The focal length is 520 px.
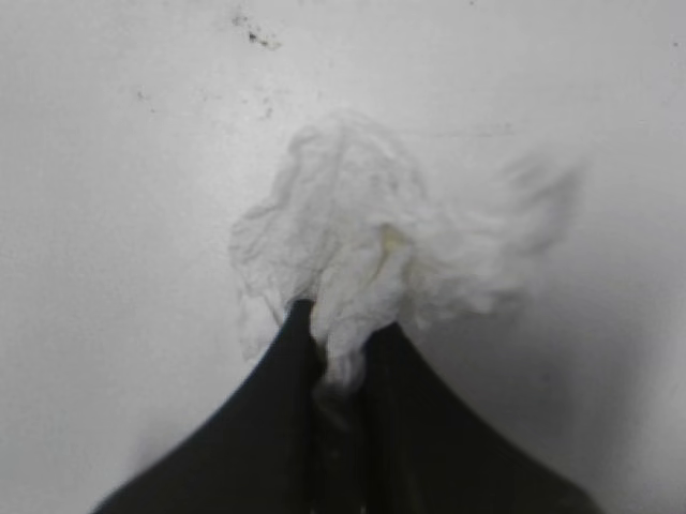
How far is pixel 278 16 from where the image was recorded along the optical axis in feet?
0.356

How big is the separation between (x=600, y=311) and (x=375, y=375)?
53mm

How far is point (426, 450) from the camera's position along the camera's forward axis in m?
0.067

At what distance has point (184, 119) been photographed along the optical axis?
0.362 feet

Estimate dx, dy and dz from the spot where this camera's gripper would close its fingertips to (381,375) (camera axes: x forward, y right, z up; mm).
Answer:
(-33, 7, 2)

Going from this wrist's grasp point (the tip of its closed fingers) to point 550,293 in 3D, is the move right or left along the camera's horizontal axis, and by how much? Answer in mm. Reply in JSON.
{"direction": "right", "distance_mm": 45}

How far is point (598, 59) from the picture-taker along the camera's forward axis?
0.105 m

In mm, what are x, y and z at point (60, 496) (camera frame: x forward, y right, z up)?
(113, -61, -55)

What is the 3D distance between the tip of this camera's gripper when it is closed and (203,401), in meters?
0.032

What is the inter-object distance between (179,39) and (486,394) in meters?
0.099

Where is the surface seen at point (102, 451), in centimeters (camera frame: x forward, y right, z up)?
(11.3, -5.2, -4.6)

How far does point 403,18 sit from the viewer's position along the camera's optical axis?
0.350 feet

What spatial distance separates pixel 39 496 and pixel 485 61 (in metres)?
0.130

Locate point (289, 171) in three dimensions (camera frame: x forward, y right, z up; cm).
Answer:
(11.1, -1.2, 1.4)

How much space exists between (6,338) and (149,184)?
44mm

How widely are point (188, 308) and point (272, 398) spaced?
0.130ft

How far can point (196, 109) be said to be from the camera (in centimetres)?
11.0

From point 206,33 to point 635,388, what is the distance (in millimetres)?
114

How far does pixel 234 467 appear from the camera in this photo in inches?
2.49

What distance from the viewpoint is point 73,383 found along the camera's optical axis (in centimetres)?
11.3

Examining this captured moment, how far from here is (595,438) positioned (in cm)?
11.0
